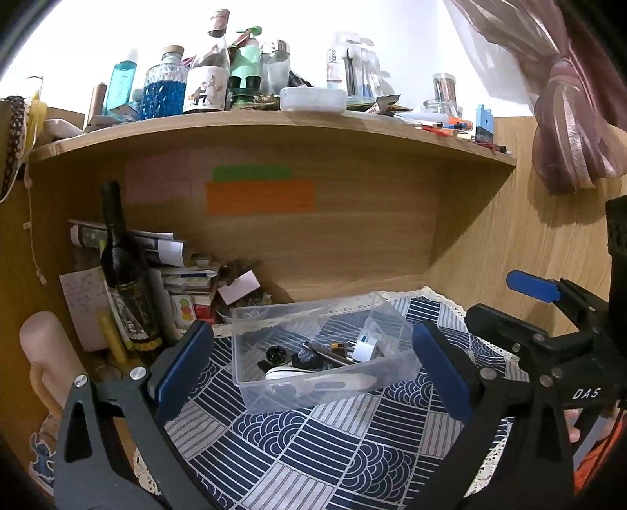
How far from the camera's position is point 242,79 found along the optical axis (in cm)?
28.5

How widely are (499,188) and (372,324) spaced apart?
35.9cm

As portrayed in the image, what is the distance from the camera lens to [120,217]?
0.761ft

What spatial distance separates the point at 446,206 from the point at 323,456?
543 mm

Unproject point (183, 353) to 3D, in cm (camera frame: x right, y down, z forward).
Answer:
(-5.1, 3.9, 7.7)

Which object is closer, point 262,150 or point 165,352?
point 165,352

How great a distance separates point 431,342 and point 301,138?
1.018ft

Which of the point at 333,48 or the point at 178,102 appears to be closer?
the point at 178,102

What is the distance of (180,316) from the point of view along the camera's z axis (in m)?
0.35

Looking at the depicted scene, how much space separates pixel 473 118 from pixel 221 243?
566mm

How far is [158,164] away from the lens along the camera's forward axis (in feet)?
1.17

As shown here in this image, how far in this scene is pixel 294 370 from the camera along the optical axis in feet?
0.93

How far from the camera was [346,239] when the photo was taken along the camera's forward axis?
19.70 inches

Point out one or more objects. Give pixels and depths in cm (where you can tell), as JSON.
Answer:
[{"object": "clear plastic box", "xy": [314, 353]}, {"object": "cluttered wooden shelf", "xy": [274, 122], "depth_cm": 20.3}, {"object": "white pen-like stick", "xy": [325, 383], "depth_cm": 25.0}, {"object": "white plug adapter", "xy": [365, 347], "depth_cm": 33.9}, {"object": "blue patterned cloth", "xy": [314, 439], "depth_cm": 21.9}]

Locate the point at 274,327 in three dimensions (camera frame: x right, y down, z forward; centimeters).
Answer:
(-6.9, 13.1, 40.8)

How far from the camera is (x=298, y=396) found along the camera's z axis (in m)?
0.25

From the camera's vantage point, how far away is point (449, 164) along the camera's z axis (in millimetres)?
468

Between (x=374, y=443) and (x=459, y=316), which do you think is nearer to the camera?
(x=374, y=443)
